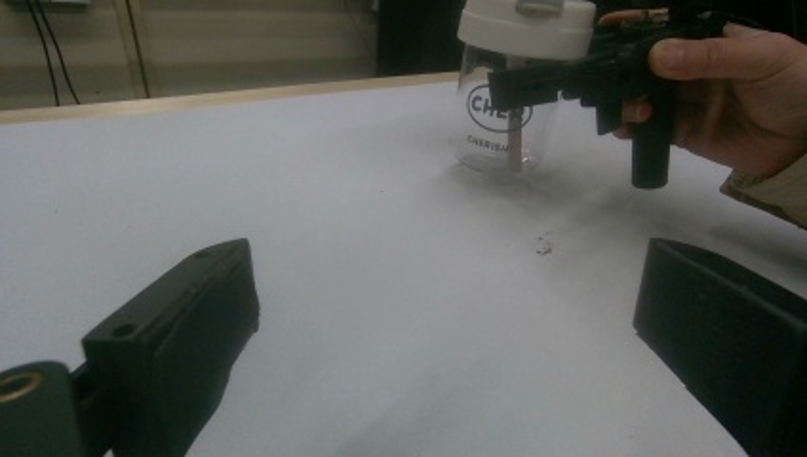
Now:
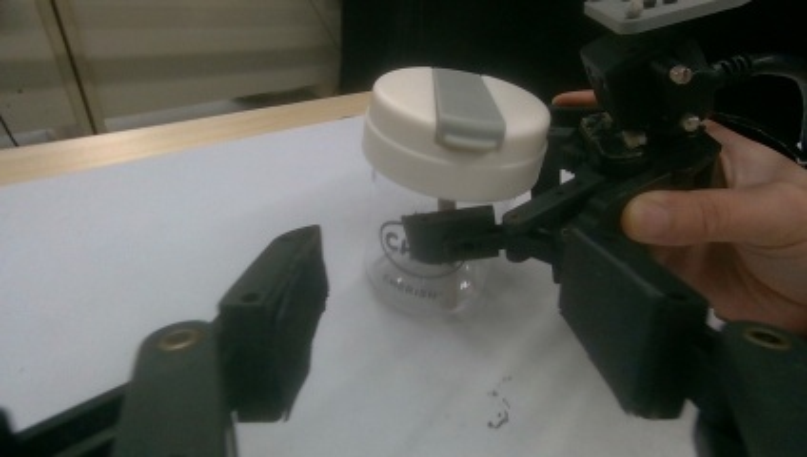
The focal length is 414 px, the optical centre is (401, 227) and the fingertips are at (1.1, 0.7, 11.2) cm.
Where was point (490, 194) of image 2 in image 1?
[554, 51]
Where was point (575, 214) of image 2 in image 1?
[614, 55]
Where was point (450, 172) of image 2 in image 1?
[524, 33]
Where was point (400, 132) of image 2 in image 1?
[490, 7]
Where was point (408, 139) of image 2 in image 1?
[495, 11]
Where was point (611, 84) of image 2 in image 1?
out of view
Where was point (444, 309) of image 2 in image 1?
[511, 171]
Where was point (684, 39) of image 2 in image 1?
out of view
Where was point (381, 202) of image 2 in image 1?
[469, 76]
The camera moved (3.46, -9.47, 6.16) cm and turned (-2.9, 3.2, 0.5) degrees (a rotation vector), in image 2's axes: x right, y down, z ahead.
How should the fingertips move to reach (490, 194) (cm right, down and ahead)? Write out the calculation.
Same point in image 1: (554, 51)
Lens distortion: small
Without the rotation = (554, 51) rotated by (2.9, -3.2, -0.5) degrees = (530, 28)
Parallax in y = 28 - 194 = -166 px
Pixels from centre = 28 - 227 = -199 px
Depth = (focal length × move down - pixels from centre × move ahead) / parallax = (414 × (-9.47) - (-199) × 6.16) / (-166) = (-3920.58 - (-1225.84)) / (-166) = -2694.74 / (-166) = 16.2 cm
Right of the camera = (x - centre x) × depth / focal length = (490 - 401) × 16.2 / 414 = 3.5 cm
Down from the camera = (y - centre y) × depth / focal length = (194 - 227) × 16.2 / 414 = -1.3 cm
From the fingertips = (right, down, depth) - fingertips = (3.5, -1.3, 16.2) - (1.1, 0.7, 11.2) = (2.4, -2.0, 5.0) cm
If I closed now, would that point be between the fingertips? no
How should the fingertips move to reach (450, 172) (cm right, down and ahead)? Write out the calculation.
Same point in image 1: (524, 33)
Lens distortion: small
Without the rotation = (524, 33) rotated by (2.9, -3.2, -0.5) degrees = (500, 9)
Parallax in y = 9 - 172 = -163 px
Pixels from centre = 9 - 227 = -218 px
Depth = (focal length × move down - pixels from centre × move ahead) / parallax = (414 × (-9.47) - (-218) × 6.16) / (-163) = (-3920.58 - (-1342.88)) / (-163) = -2577.7 / (-163) = 15.8 cm
Right of the camera = (x - centre x) × depth / focal length = (450 - 401) × 15.8 / 414 = 1.9 cm
Down from the camera = (y - centre y) × depth / focal length = (172 - 227) × 15.8 / 414 = -2.1 cm
From the fingertips = (right, down, depth) - fingertips = (1.9, -2.1, 15.8) - (1.1, 0.7, 11.2) = (0.8, -2.8, 4.6) cm
If I closed now, would that point be between the fingertips? no
